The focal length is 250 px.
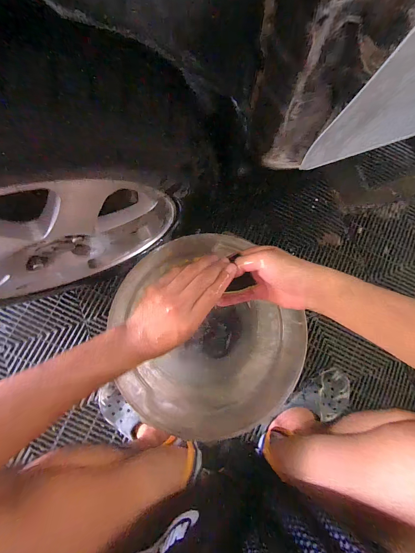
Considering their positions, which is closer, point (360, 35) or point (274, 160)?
point (360, 35)

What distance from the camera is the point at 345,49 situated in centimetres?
27.4

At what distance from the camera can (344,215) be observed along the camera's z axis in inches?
29.99

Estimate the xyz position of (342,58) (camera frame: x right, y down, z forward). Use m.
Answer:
(0.156, -0.252, 0.287)

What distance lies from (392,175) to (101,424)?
3.592 ft

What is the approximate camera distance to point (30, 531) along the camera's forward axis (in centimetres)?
24.9

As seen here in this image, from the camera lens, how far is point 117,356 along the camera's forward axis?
0.297 meters

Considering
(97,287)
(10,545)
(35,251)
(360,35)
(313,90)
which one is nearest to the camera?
(10,545)

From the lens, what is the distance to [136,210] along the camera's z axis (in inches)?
15.51

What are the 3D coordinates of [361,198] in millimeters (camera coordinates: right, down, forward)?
(487, -246, 787)

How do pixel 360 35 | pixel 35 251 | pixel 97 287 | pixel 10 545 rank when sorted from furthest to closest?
1. pixel 97 287
2. pixel 35 251
3. pixel 360 35
4. pixel 10 545

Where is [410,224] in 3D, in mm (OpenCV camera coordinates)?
(650, -166, 796)

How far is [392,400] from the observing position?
1.218ft

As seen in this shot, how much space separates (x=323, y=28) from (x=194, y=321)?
33.1 cm

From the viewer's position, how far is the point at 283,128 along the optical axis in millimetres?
382

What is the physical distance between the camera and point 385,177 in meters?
0.778

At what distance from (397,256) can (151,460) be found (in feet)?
2.824

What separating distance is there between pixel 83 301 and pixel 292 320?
521 millimetres

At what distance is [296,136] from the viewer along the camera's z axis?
1.404ft

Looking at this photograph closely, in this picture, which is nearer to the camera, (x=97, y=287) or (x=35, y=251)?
(x=35, y=251)

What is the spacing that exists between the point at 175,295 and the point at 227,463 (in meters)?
0.320

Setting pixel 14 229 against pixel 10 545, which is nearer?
pixel 10 545

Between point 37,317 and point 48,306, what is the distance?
36 mm
